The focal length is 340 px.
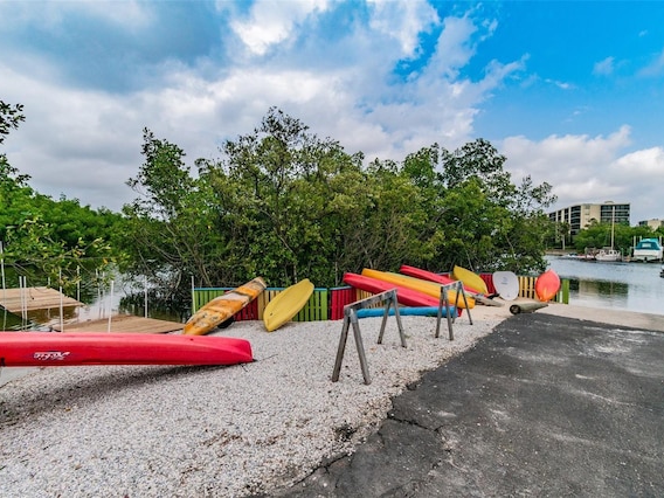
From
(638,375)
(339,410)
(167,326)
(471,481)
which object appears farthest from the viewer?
(167,326)

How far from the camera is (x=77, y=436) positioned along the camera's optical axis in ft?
9.91

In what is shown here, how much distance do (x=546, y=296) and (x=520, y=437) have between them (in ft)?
34.2

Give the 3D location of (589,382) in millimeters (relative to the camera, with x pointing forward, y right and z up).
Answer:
(3950, 3097, -1605)

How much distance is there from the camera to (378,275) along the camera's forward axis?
9576 millimetres

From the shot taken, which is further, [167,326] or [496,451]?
[167,326]

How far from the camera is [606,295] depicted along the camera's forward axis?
2172 cm

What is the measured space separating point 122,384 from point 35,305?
1113 centimetres

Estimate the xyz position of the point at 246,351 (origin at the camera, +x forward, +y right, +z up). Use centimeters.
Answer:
(492, -123, -147)

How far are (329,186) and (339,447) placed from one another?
27.4ft

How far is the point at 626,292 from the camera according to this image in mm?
22642

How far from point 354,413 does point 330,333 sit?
3281 mm

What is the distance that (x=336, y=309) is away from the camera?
8900 millimetres

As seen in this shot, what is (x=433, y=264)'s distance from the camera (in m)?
15.5

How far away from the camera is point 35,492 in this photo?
2.30m

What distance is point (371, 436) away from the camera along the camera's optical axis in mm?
2865

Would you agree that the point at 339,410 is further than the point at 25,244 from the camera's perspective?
No

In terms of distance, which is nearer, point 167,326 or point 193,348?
point 193,348

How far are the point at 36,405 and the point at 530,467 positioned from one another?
4.95 metres

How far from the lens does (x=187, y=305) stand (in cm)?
1458

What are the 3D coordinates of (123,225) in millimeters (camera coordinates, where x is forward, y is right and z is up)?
(11794, -7091, 820)

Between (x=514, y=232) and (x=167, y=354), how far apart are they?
1530 centimetres

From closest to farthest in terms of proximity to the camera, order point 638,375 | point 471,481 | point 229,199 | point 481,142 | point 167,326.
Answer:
point 471,481
point 638,375
point 167,326
point 229,199
point 481,142
